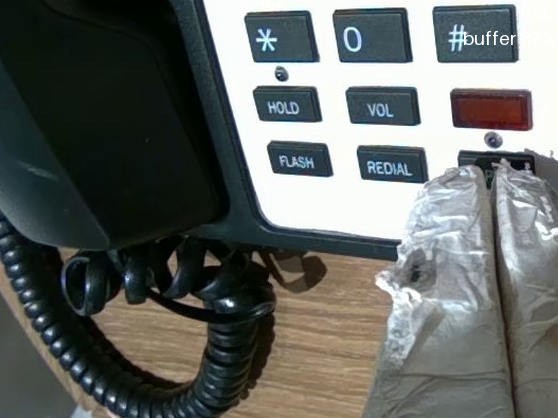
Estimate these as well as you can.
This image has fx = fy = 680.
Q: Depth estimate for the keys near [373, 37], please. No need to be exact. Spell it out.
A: One hundred twenty millimetres
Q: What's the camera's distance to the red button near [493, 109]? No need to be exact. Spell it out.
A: One hundred fourteen millimetres
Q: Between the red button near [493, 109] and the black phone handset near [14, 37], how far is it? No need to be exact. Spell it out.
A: Eighty-six millimetres
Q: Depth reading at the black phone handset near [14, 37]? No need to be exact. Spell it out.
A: One hundred thirty-three millimetres
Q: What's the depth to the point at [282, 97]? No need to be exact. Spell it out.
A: One hundred thirty-eight millimetres
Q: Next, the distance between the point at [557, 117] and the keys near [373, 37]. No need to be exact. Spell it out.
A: Thirty-five millimetres
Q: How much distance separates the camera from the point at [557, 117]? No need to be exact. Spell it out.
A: One hundred nine millimetres
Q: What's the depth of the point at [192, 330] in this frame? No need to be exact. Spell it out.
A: Two hundred forty-one millimetres
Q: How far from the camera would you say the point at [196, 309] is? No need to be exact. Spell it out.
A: One hundred eighty-nine millimetres
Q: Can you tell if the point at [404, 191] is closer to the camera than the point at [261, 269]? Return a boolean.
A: True
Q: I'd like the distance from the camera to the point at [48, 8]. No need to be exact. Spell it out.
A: One hundred thirty-three millimetres
